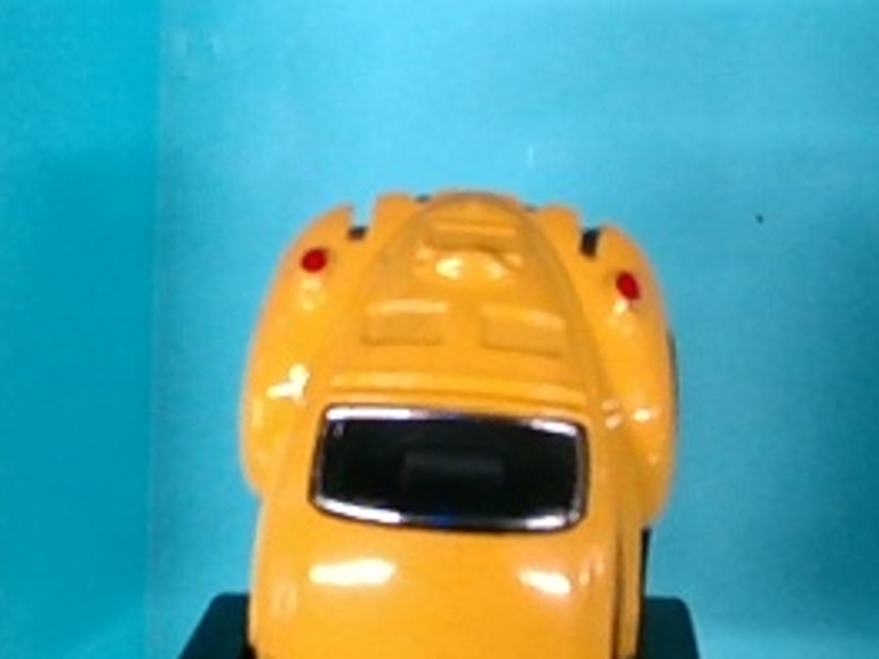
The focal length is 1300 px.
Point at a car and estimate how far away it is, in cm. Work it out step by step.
Location: (461, 381)
Edge pixels: (252, 598), (641, 604)
Apparent size = √((641 - 252)² + (604 - 598)²) = 389 px
Physical size ≈ 4.0 cm
Depth = focal length × physical size / apparent size = 1300 × 4.0 / 389 = 13.4 cm
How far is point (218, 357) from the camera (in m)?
0.303
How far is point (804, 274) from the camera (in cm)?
27.9
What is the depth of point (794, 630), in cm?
29.5
